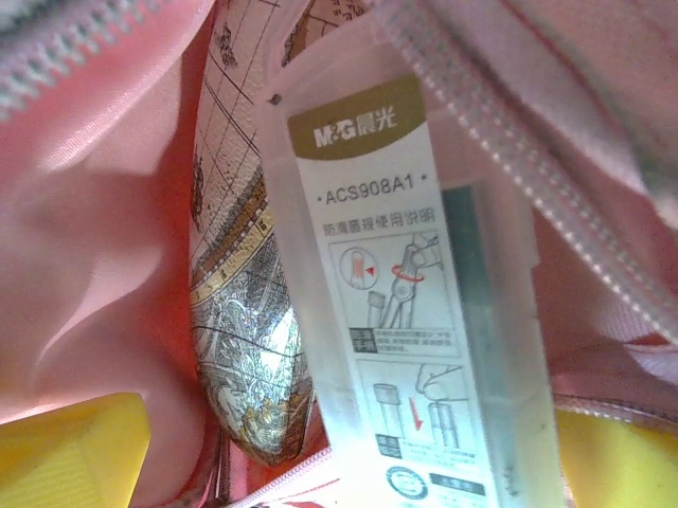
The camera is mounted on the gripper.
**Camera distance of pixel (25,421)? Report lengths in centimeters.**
7.6 cm

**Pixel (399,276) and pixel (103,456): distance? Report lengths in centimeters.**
6.5 cm

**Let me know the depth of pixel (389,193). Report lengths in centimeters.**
7.3 cm

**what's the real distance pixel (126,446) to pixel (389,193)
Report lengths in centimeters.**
7.4 cm

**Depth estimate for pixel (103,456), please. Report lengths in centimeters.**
7.8 cm

